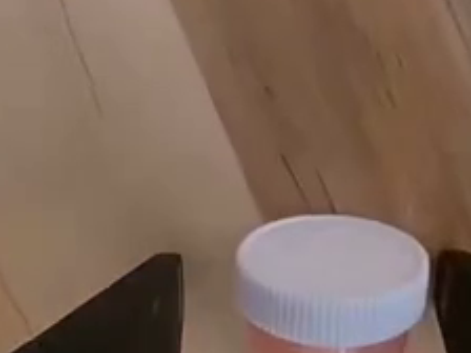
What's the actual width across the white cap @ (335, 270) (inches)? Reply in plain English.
Around 1.1 inches across.
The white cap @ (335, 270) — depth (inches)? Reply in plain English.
It's roughly 3.9 inches from the lens.
